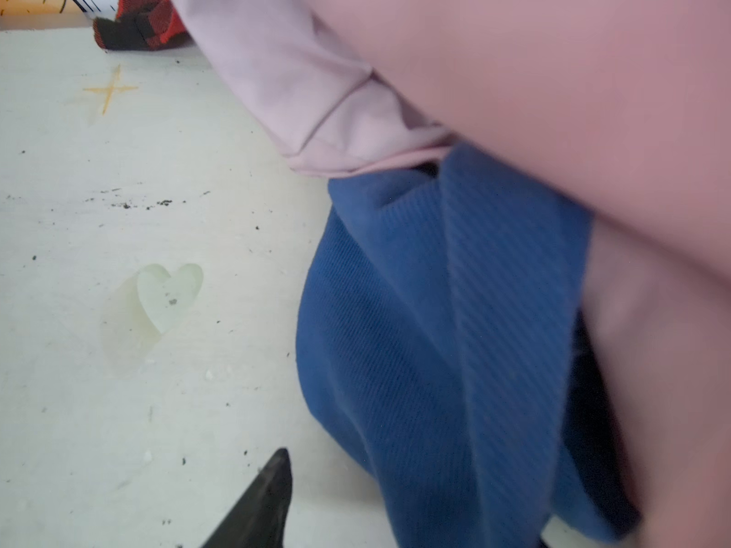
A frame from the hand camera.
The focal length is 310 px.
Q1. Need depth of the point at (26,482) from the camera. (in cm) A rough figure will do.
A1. I'd estimate 13 centimetres.

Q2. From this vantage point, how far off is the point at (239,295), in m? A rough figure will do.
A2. Approximately 0.15 metres.

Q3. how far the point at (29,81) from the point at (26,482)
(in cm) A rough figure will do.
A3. Best guess: 22 centimetres.

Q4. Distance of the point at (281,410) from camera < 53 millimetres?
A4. no

